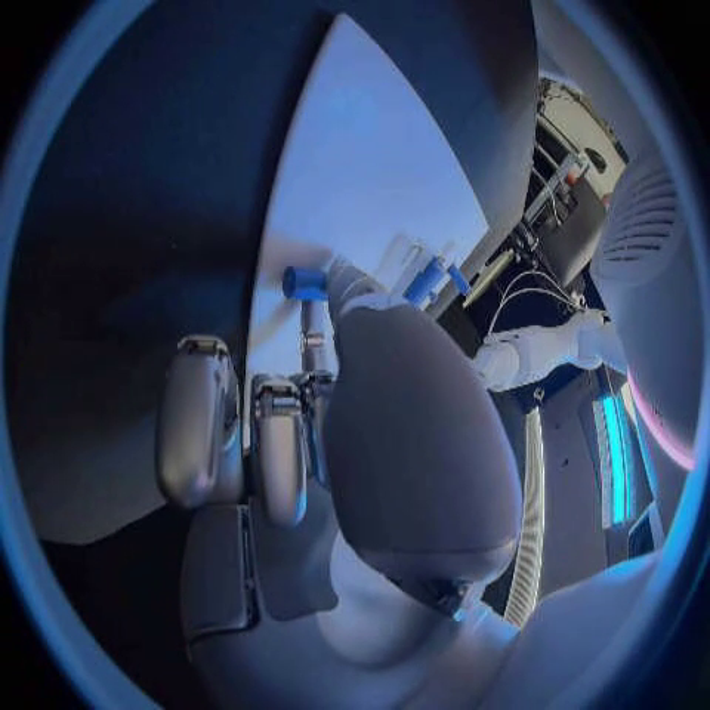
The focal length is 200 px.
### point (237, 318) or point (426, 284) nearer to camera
point (237, 318)

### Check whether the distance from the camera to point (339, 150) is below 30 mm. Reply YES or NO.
NO

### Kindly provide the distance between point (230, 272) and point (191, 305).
26 mm

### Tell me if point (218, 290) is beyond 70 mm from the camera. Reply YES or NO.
YES

